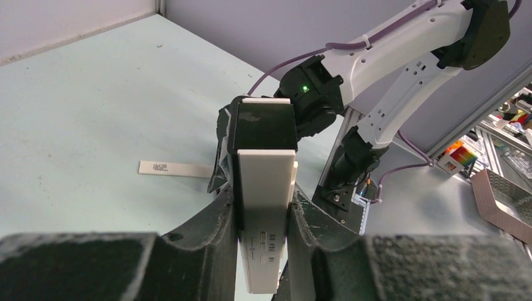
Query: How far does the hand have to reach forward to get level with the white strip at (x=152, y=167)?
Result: Close to 0.227 m.
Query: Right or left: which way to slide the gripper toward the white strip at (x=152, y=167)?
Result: It's left for the white strip at (x=152, y=167).
